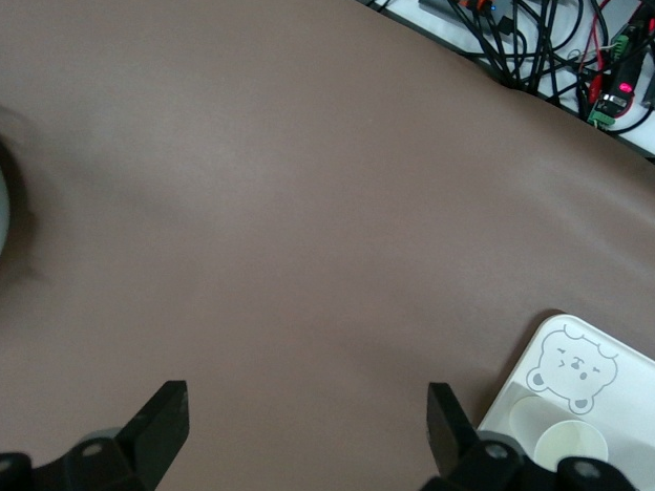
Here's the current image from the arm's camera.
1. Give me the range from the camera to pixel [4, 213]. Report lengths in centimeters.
about 44.4 cm
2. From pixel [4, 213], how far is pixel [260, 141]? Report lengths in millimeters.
about 289 mm
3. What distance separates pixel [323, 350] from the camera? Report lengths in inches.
about 19.1 in
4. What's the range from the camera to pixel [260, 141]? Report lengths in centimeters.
about 47.4 cm
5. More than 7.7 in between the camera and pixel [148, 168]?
yep
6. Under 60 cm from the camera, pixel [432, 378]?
yep
